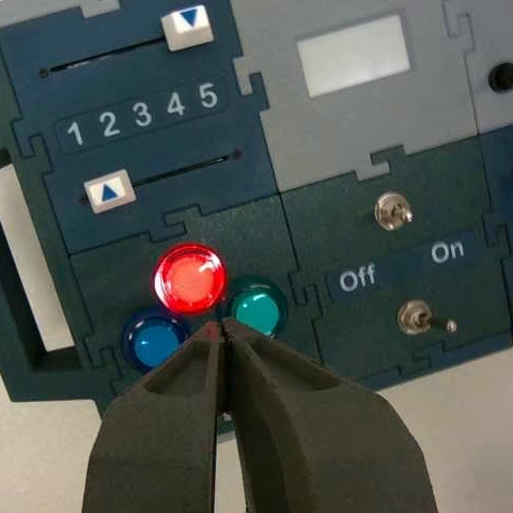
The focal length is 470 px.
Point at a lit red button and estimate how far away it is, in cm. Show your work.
Location: (189, 278)
Edge pixels: (152, 276), (226, 283)
Size in the image = √((226 − 152)² + (283 − 276)²) = 74 px
Actual size ≈ 3.4 cm
Depth = focal length × actual size ÷ size in the image = 470 × 3.4 ÷ 74 = 21.6 cm
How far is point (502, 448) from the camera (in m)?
0.341
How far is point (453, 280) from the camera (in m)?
0.225
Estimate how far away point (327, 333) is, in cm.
22.3
